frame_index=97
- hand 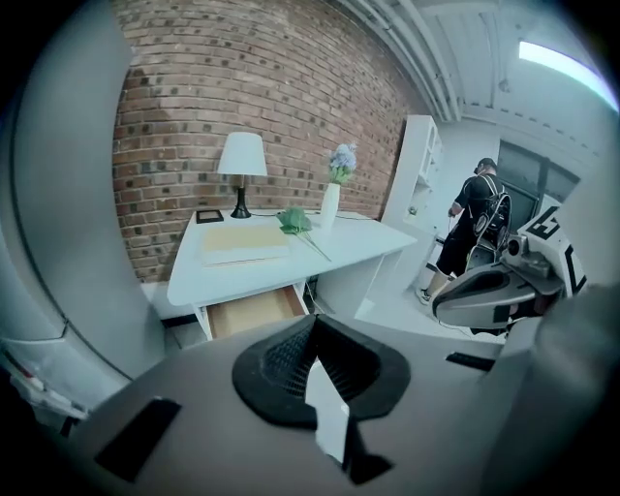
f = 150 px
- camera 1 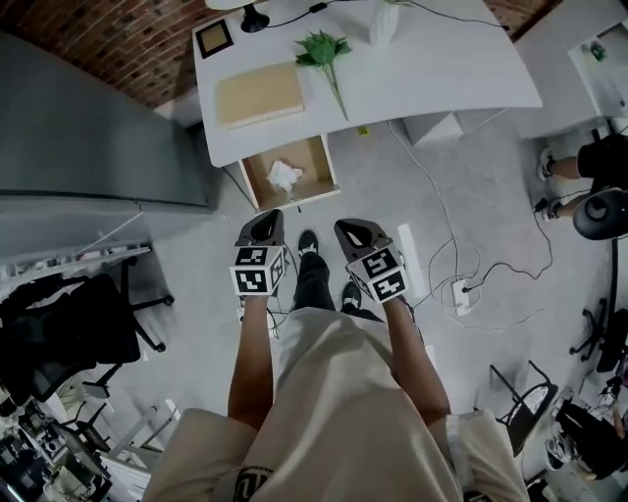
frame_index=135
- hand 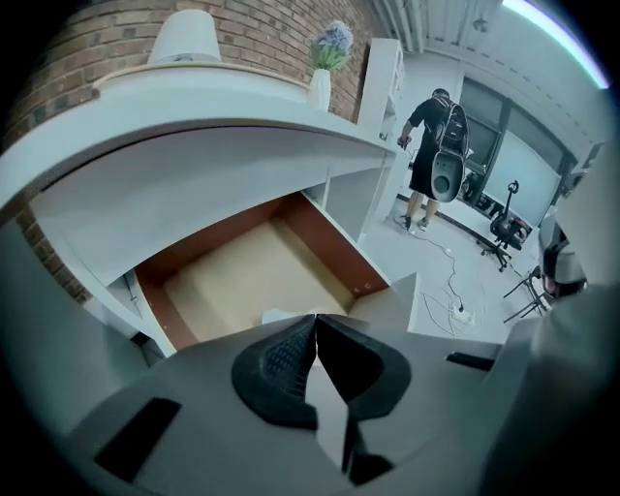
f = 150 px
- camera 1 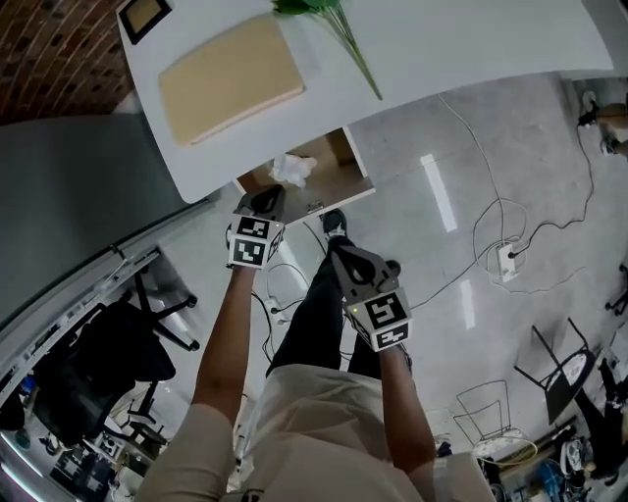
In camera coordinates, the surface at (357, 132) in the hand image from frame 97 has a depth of 96.6 cm.
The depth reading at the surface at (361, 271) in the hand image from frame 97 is 88.7 cm.
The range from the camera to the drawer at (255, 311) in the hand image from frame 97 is 47.8 cm.
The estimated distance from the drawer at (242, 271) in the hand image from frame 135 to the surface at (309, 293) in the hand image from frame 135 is 14.0 cm.
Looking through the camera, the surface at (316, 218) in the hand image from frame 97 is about 84.9 cm away.
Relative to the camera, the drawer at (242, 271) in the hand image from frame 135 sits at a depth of 25.7 cm.
